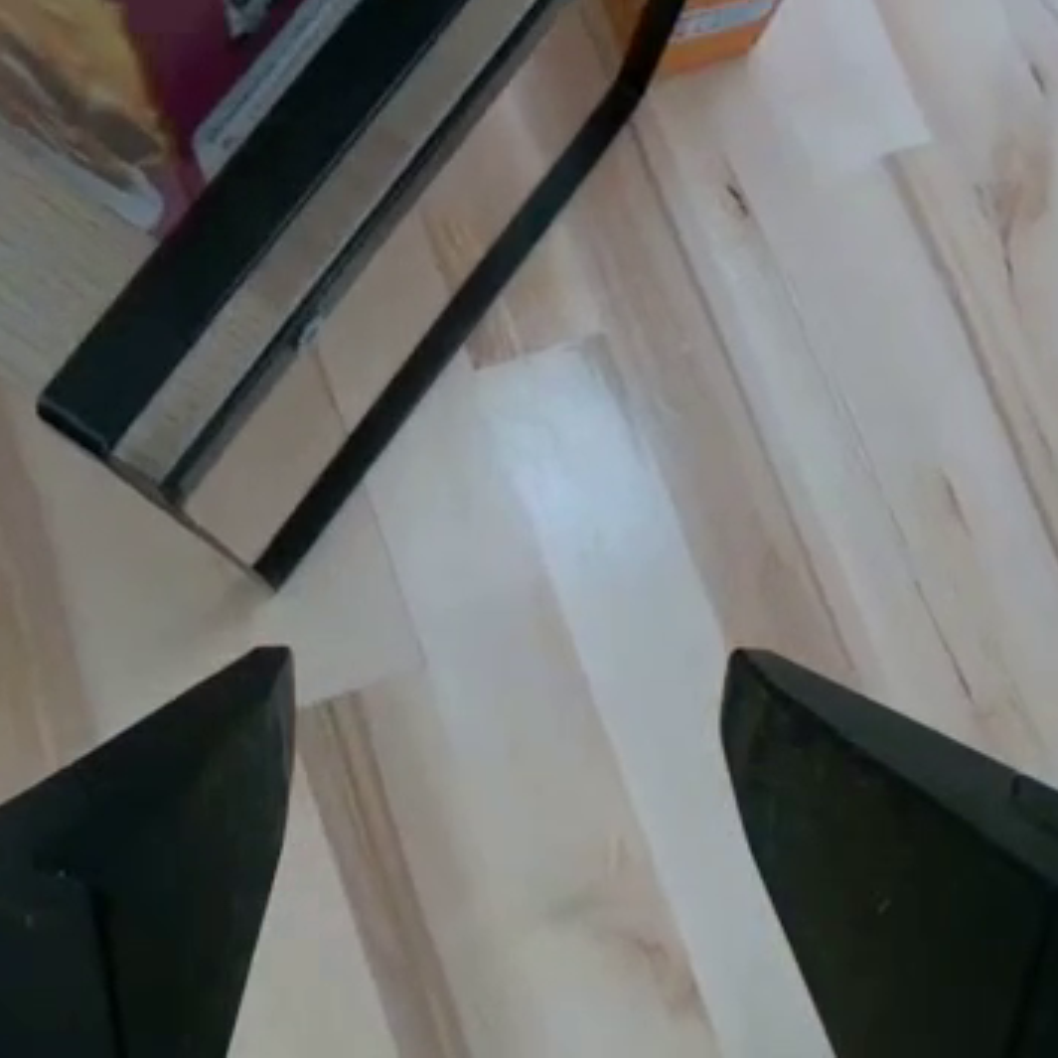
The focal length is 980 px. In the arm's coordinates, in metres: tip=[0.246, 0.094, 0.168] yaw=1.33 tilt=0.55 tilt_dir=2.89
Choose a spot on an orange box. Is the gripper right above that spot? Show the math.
Orange box: at (701, 46)
Where the gripper would land: (459, 703)
Error right in the picture ≈ 0.079 m
Error up in the picture ≈ 0.209 m
Picture right, in the arm's axes = (cos(yaw), sin(yaw)) = (cos(1.33), sin(1.33)) = (0.238, 0.971)
Picture up, in the arm's axes = (-sin(yaw), cos(yaw)) = (-0.971, 0.238)
Move = error right × picture right + error up × picture up = 0.079 × (0.238, 0.971) + 0.209 × (-0.971, 0.238) = (-0.184, 0.126) m
Goal = tip + move = (0.246, 0.094) + (-0.184, 0.126) = (0.062, 0.220) m
Length of the move = √((-0.184)² + 0.126²) = 0.223 m
Lined up (within 0.02 m)? 0.223 ≥ 0.02, so no
